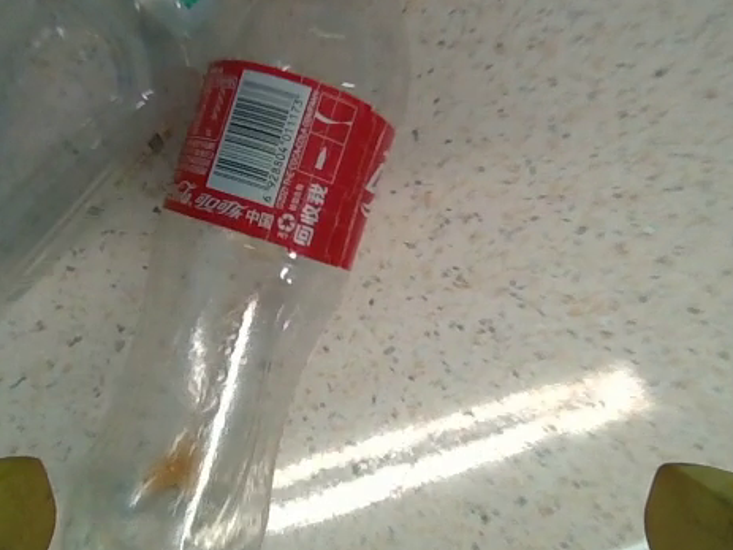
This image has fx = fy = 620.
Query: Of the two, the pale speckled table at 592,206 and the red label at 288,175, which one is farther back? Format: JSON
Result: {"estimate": "pale speckled table"}
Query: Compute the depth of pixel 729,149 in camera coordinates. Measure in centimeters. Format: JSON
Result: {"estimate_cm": 25.8}
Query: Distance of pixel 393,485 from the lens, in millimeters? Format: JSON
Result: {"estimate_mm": 242}
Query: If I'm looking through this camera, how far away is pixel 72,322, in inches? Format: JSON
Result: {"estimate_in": 8.5}
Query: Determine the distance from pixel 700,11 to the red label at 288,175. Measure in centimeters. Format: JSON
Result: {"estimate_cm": 19.5}
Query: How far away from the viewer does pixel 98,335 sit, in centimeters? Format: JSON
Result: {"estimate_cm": 21.7}
